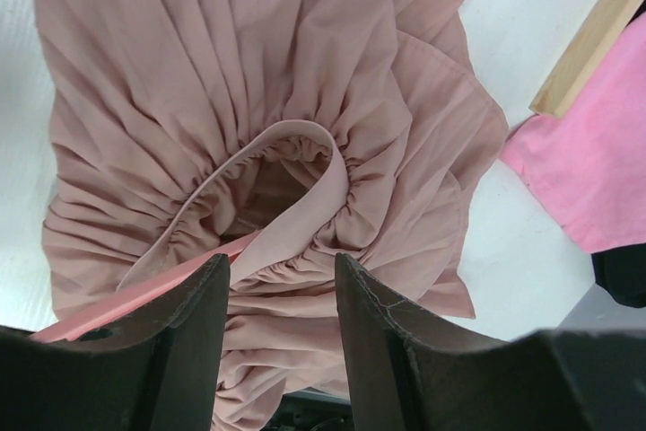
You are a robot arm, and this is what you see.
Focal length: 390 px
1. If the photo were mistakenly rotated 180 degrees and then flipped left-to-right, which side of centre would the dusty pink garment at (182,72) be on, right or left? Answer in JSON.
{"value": "left"}
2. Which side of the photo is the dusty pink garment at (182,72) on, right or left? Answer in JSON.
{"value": "left"}
